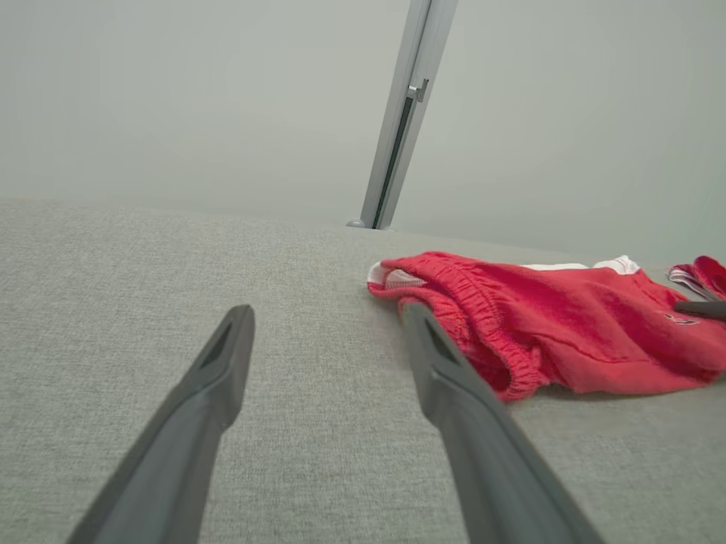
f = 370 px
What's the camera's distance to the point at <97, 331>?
approximately 7.9 in
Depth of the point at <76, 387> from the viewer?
approximately 6.7 in
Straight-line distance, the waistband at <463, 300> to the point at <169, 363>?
approximately 7.0 in
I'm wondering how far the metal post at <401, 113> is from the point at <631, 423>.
approximately 22.9 in
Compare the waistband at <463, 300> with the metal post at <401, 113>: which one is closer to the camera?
the waistband
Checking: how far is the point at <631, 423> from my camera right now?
approximately 9.1 in
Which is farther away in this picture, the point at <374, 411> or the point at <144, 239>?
the point at <144, 239>
